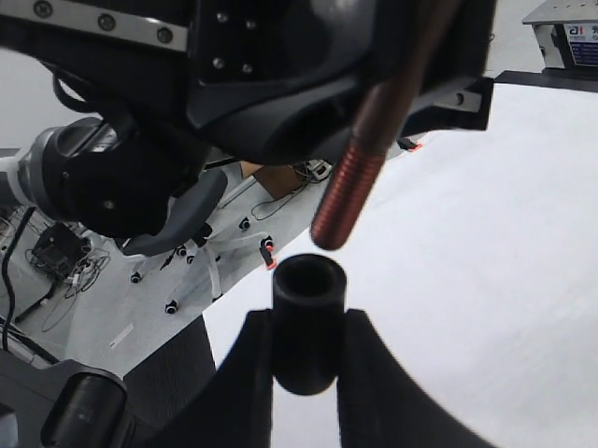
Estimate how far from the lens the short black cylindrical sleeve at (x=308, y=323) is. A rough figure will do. From the viewpoint of this photo, the short black cylindrical sleeve at (x=308, y=323) is 10 centimetres away.
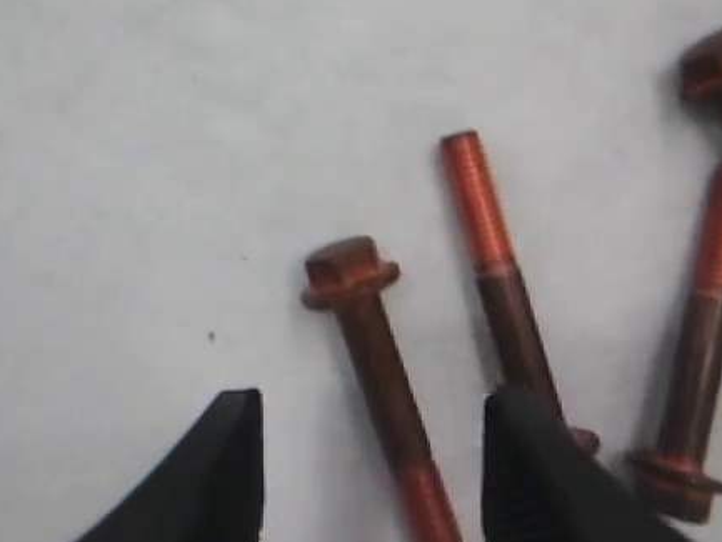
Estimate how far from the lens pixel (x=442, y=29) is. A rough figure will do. From the viewpoint of this photo, pixel (x=442, y=29) is 17 centimetres away.
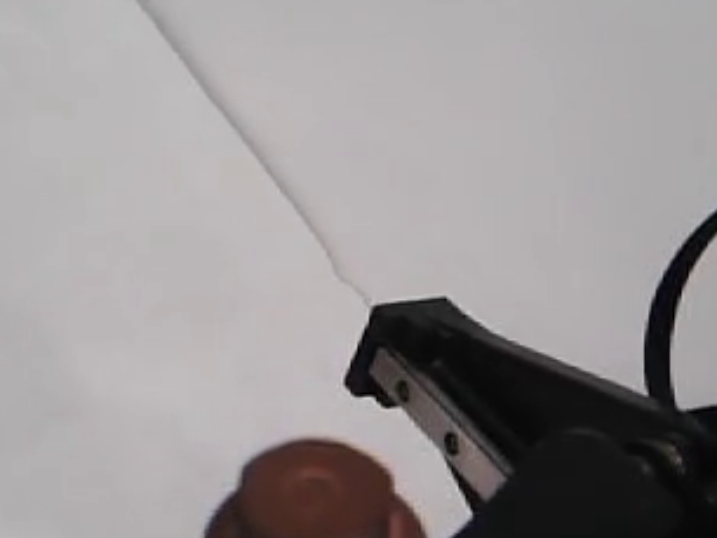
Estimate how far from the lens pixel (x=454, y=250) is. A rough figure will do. From the viewpoint of this photo, pixel (x=454, y=250) is 75 centimetres away.
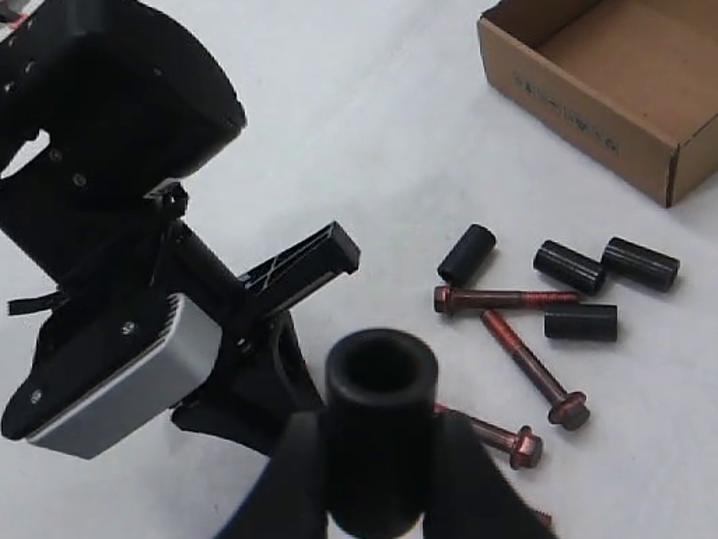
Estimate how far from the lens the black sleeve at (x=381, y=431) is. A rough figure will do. From the viewpoint of this photo, the black sleeve at (x=381, y=431) is 10 centimetres away.
